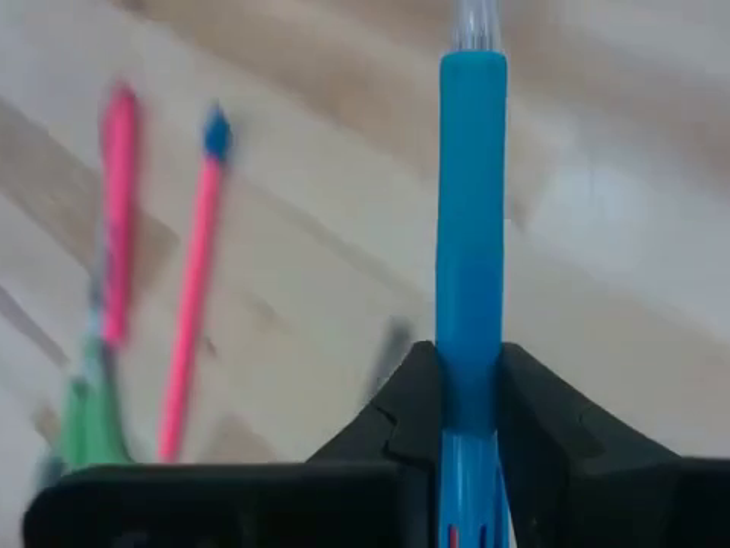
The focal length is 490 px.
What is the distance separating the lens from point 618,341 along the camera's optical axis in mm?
173

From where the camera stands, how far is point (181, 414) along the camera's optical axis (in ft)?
0.814

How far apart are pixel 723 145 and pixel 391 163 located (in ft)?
0.424

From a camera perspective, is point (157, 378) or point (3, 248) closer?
point (157, 378)

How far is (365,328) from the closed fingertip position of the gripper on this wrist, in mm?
110

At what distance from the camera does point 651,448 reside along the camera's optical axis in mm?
60

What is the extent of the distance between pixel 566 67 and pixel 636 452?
179mm

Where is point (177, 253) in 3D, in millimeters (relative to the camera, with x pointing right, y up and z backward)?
(-94, 10, -263)

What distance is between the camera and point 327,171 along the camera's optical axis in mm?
234

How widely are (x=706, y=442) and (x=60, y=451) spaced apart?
29.2cm

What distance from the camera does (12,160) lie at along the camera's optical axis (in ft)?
1.067

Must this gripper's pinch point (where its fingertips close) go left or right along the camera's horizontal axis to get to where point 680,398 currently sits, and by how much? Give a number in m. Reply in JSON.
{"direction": "right", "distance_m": 0.089}

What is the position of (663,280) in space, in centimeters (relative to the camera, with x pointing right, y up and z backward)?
(10.8, -0.2, -17.0)

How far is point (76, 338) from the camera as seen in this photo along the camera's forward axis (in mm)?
283

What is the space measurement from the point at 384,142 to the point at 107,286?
0.543 feet

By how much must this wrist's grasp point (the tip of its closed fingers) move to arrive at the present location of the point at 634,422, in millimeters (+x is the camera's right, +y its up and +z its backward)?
(75, -34, -60)

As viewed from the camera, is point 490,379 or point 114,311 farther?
point 114,311

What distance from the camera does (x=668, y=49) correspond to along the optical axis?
7.05 inches

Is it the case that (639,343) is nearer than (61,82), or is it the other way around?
(639,343)

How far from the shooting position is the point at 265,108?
0.253 metres

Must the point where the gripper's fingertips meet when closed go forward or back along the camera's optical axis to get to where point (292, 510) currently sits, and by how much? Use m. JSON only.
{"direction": "back", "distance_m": 0.070}

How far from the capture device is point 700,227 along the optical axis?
167 mm

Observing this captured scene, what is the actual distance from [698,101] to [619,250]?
6.3 cm

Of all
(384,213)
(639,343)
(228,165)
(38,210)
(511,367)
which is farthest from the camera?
(38,210)

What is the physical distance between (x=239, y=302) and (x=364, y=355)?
0.228 feet

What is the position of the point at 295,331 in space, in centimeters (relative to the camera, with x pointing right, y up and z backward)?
(-3.1, -2.6, -22.9)

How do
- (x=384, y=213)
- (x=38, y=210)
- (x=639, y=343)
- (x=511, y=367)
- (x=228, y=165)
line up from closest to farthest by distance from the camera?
(x=511, y=367) < (x=639, y=343) < (x=384, y=213) < (x=228, y=165) < (x=38, y=210)
